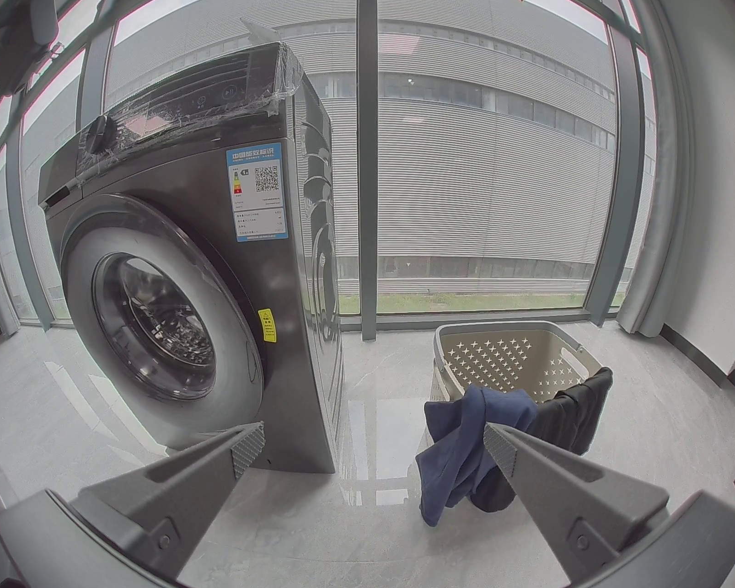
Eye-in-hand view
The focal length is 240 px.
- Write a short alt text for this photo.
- A gripper faces a dark front-loading washing machine and a basket with clothes draped over its edge, in front of large windows.
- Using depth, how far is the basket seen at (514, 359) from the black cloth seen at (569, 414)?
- roughly 0.273 metres
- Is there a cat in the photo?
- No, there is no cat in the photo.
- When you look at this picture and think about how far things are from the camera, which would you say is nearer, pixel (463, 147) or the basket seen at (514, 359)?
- The basket seen at (514, 359) is closest.
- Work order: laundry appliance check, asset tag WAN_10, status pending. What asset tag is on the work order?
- The asset tag is WAN_10.
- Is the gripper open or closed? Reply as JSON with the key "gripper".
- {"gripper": "open"}
